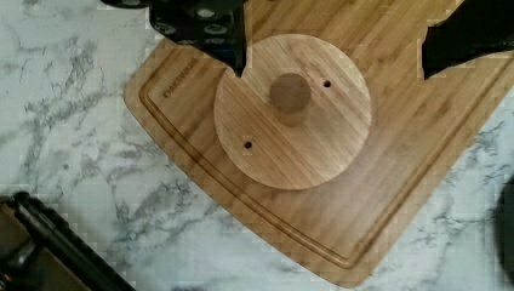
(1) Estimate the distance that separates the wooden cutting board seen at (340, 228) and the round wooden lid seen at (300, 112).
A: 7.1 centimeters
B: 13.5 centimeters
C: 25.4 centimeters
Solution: B
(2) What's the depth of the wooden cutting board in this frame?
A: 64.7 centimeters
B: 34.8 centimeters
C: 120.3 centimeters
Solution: B
